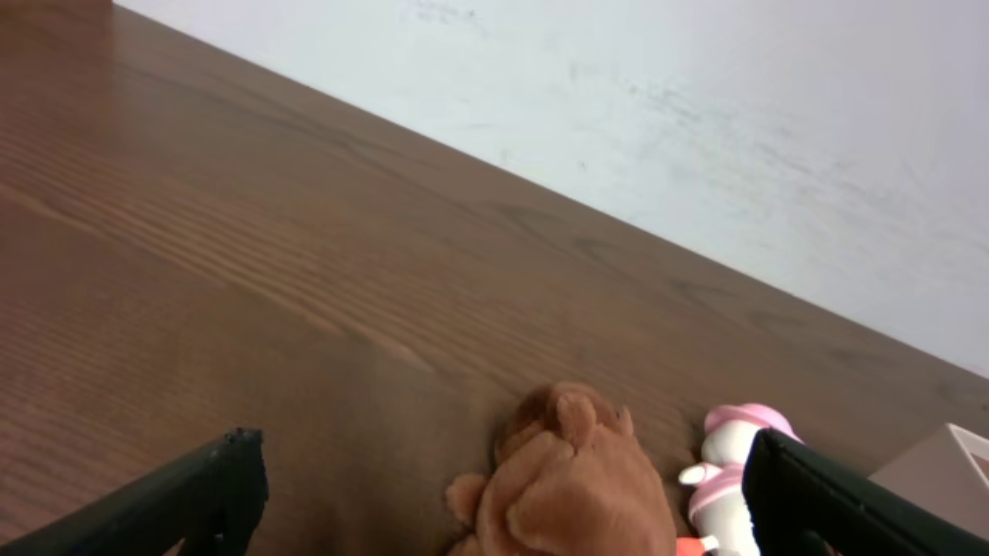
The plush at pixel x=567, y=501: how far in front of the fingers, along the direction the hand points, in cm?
about 5.7 centimeters
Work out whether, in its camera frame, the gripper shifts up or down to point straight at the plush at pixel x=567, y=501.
down
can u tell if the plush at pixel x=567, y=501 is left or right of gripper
right
